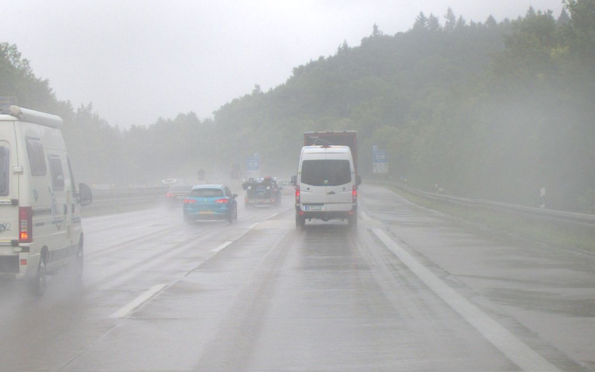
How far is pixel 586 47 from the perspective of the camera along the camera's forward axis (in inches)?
2777

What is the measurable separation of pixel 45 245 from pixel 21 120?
159cm

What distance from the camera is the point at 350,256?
52.0 meters

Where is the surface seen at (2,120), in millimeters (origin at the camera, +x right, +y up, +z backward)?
(-3559, 783, -20194)

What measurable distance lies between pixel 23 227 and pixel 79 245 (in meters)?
3.43

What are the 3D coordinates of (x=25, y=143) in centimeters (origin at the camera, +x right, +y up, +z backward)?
(-330, 52, -2032)

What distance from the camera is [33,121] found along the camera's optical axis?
20.9 meters

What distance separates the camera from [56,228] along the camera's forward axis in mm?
21684

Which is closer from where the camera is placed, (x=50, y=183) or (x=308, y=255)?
(x=50, y=183)

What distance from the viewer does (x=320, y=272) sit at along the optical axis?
170 feet

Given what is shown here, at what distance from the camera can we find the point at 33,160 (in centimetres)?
2047

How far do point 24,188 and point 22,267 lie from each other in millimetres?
950

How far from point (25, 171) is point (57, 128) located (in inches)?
114

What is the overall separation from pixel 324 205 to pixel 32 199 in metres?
31.9

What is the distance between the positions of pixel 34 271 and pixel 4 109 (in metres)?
2.00

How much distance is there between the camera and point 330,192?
170 feet

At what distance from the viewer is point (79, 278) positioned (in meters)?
20.5

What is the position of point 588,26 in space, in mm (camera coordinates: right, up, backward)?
(12124, 6609, -69229)

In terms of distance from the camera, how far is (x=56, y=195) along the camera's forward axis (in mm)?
21867
